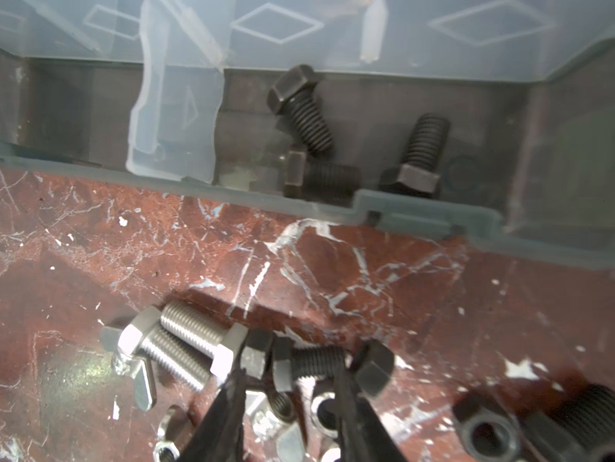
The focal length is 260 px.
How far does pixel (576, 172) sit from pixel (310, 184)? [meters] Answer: about 0.090 m
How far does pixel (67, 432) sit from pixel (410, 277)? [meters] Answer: about 0.239 m
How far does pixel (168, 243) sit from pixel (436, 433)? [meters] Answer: about 0.166 m
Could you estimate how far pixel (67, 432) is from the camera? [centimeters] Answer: about 16.3 cm
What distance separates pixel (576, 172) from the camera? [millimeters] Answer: about 95 mm
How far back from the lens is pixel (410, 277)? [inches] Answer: about 5.1 in
